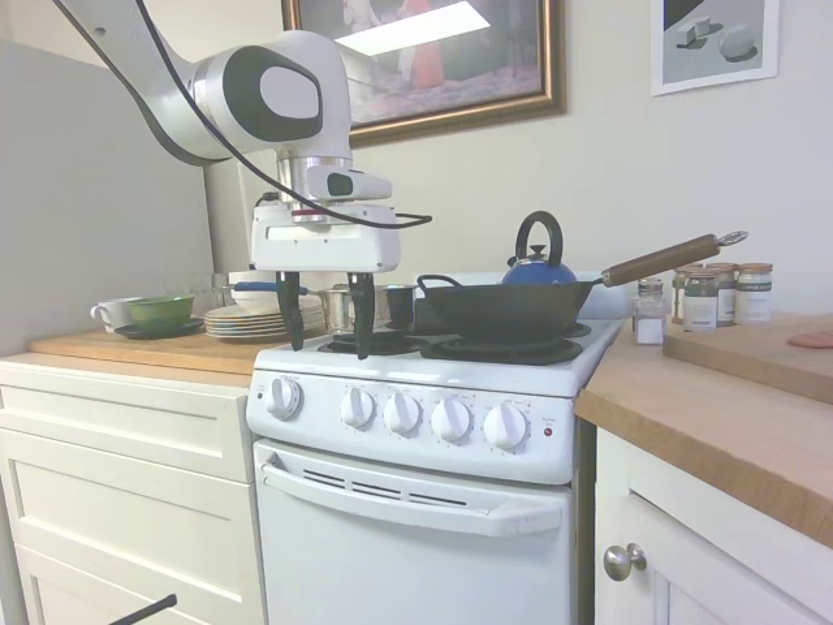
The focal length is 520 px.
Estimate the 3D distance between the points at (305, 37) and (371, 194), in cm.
17.4
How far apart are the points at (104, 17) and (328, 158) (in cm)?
23.1
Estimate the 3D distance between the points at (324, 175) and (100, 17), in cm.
23.5
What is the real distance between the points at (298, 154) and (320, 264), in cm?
12.2
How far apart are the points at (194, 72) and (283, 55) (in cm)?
8.6
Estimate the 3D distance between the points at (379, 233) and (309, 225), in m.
0.10
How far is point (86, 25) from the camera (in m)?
0.46
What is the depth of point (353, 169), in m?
0.58
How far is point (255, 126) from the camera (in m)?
0.48
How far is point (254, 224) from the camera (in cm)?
63.2
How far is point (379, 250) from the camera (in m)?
0.54
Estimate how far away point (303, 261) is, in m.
0.60
